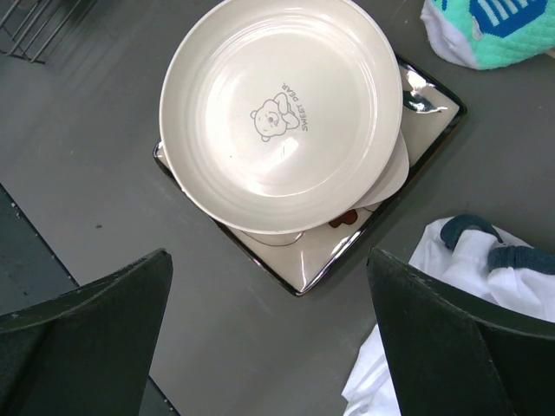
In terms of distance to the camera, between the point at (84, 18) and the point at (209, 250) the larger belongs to the point at (84, 18).
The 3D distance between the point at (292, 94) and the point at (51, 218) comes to 32.4 cm.
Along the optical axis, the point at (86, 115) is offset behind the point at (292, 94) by 11.0 cm.
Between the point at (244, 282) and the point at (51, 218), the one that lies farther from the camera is the point at (51, 218).
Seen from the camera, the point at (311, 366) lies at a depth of 30.5 cm.
